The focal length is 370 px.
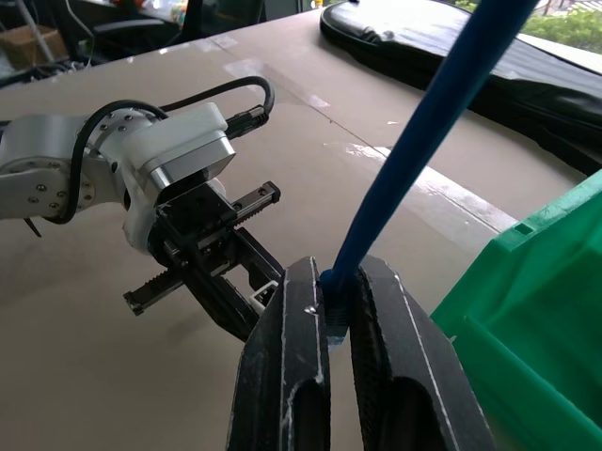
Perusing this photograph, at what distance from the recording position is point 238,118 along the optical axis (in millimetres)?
211

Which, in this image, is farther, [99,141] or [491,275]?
[99,141]

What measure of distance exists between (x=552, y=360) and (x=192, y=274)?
221 millimetres

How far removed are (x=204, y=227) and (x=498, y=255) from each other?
0.495 feet

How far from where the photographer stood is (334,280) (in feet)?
0.27

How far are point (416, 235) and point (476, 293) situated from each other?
0.13 m

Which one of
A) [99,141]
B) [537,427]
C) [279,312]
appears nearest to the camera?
[279,312]

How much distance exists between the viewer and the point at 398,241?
0.31 meters

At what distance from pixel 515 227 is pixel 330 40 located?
20.82 inches

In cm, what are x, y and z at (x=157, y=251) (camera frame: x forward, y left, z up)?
(21.7, 8.1, -1.4)

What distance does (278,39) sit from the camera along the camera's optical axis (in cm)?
63.4

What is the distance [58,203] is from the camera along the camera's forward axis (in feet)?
0.81

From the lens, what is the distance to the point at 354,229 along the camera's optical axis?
0.07 meters

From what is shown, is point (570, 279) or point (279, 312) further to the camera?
point (570, 279)

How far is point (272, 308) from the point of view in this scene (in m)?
0.07

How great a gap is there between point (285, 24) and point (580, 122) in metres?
0.51

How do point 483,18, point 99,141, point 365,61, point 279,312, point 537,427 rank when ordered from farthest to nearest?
point 365,61 > point 99,141 > point 537,427 > point 279,312 > point 483,18

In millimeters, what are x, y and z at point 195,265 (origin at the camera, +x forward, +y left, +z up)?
(201, 55, -21)

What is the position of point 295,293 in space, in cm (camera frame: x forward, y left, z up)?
(7.6, 0.0, -1.4)

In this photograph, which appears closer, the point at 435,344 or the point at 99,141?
the point at 435,344

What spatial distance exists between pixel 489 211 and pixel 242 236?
239mm

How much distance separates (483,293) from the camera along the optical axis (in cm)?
19.2

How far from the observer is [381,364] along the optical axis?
0.06m
